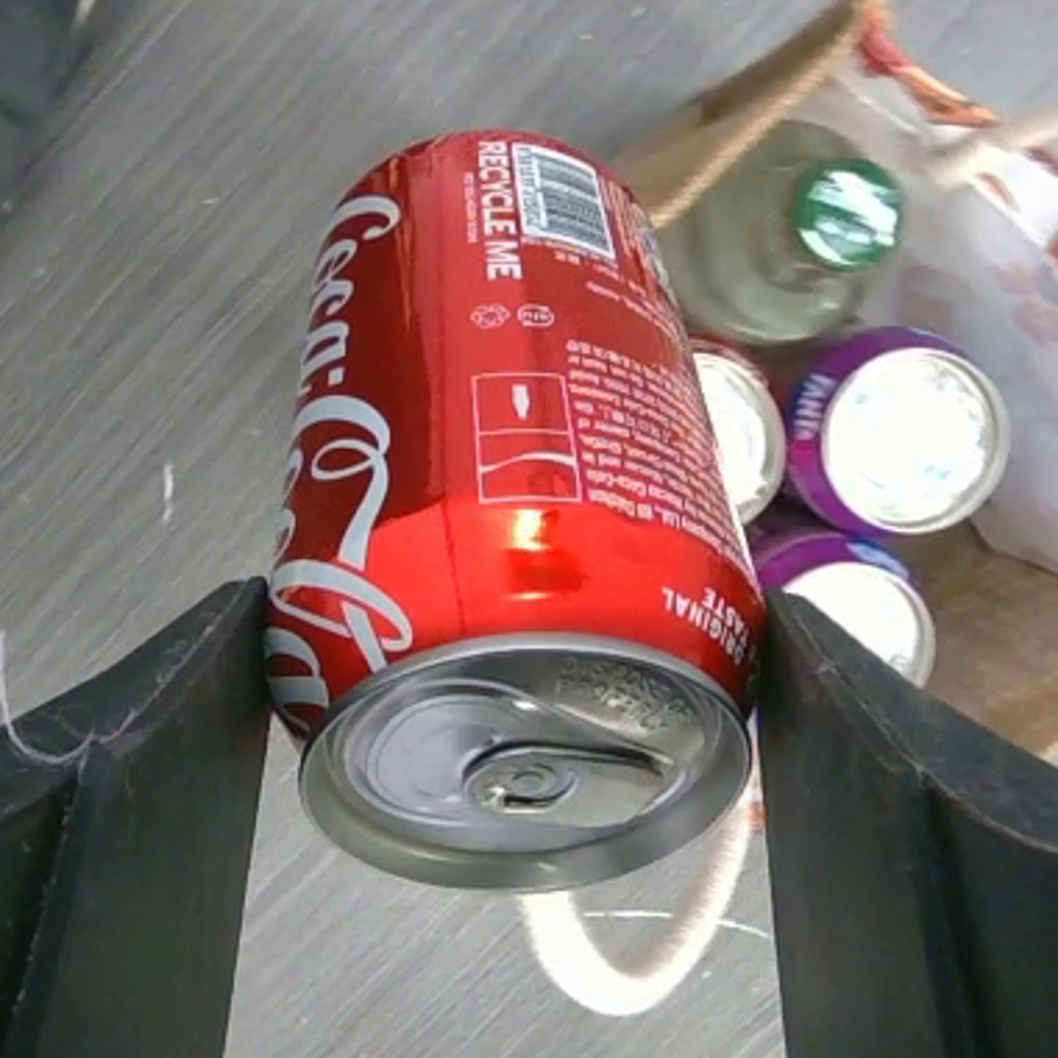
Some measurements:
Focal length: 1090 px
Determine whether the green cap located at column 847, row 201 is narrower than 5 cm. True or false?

True.

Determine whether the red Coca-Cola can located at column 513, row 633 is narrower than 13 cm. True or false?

True.

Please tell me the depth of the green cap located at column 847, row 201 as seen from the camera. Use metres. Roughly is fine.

Around 0.25 m.

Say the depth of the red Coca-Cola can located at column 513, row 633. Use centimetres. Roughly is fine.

Around 12 cm.

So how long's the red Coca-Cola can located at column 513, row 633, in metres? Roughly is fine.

Around 0.11 m.

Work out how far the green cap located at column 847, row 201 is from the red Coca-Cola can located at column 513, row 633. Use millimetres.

Around 177 mm.

